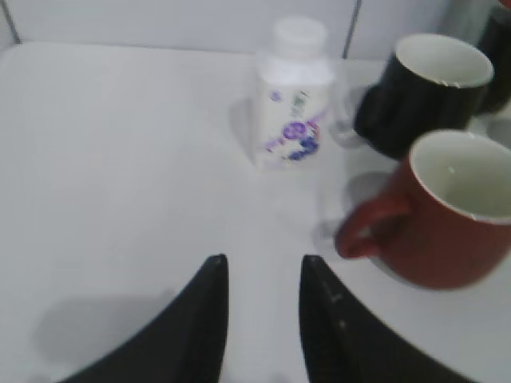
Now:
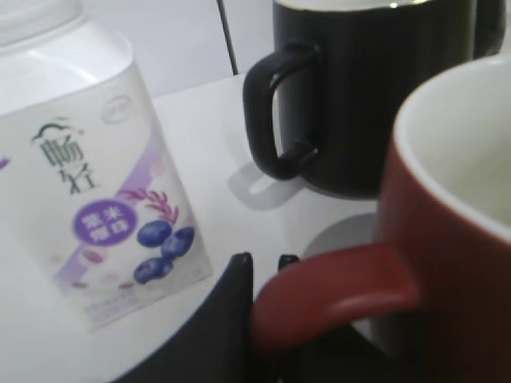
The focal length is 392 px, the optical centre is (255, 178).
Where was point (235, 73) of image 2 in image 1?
[345, 57]
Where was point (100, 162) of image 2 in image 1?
[307, 109]
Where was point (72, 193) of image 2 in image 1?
[291, 116]
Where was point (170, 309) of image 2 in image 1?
[294, 174]
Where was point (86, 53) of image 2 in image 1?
[322, 70]
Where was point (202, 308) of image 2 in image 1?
on the gripper
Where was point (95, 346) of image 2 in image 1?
[261, 177]
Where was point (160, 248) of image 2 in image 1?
[304, 148]
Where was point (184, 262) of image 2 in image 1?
[308, 157]
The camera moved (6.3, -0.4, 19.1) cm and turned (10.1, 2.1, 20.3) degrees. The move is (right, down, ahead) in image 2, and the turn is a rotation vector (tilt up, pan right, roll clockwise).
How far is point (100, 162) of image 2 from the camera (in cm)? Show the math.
In image 1: (307, 109)
Lens distortion: small
With the camera's turn undone = (307, 109) rotated by (-10.1, -2.1, -20.3) degrees = (277, 167)
Parallax in x = 277 - 100 = 177 px
Pixels from centre = 277 - 255 = 22 px
Depth = (focal length * move right - pixels from centre * move ahead) / parallax = (392 * 6.3 - 22 * 19.1) / 177 = (2469.6 - 420.2) / 177 = 2049.4 / 177 = 11.6 cm
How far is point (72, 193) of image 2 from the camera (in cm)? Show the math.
In image 1: (291, 116)
Lens distortion: small
With the camera's turn undone = (291, 116) rotated by (-10.1, -2.1, -20.3) degrees = (265, 178)
Parallax in x = 265 - 72 = 193 px
Pixels from centre = 265 - 255 = 10 px
Depth = (focal length * move right - pixels from centre * move ahead) / parallax = (392 * 6.3 - 10 * 19.1) / 193 = (2469.6 - 191) / 193 = 2278.6 / 193 = 11.8 cm
